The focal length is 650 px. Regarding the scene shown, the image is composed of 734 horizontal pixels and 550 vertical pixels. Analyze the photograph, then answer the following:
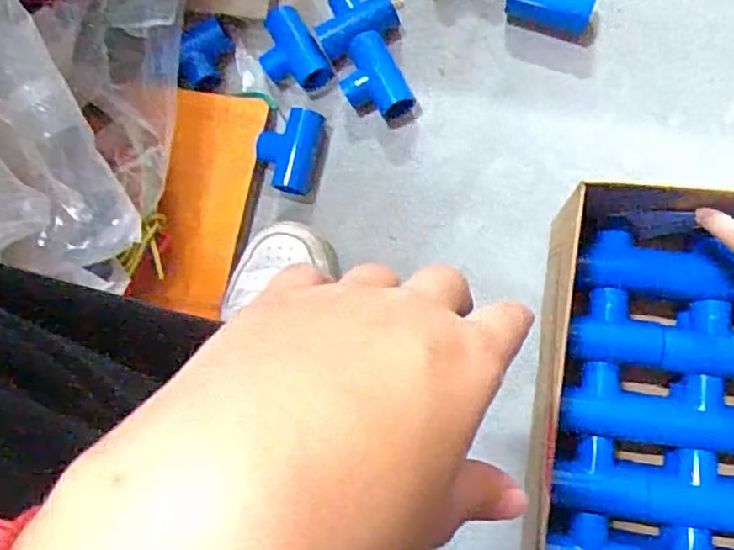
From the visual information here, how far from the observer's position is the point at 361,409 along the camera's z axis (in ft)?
0.411

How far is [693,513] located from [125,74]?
530mm

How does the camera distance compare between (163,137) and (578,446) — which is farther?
(163,137)

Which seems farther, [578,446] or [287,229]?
[287,229]

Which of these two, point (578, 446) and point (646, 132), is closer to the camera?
point (578, 446)

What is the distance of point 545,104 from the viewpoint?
1.735 ft

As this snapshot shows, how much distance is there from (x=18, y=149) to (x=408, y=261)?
0.978 ft

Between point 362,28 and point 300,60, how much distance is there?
0.058 metres

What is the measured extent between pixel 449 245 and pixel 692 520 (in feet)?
0.872

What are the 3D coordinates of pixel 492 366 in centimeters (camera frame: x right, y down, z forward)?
(3.2, 2.3, 16.4)

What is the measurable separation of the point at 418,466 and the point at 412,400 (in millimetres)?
13

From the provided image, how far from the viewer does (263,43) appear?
0.585 metres

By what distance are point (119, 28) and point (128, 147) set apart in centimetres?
9.1

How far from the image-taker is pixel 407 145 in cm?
55.1

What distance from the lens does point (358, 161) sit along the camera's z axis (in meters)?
0.559

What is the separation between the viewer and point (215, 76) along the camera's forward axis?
570 millimetres

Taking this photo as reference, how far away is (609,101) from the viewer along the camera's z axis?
517 millimetres

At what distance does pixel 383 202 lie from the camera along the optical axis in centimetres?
55.6

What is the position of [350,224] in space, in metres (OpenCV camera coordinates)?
(-0.014, -0.044, 0.560)

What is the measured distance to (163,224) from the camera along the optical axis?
528mm

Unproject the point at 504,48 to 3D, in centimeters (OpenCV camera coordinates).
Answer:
(11.5, -18.8, 53.6)
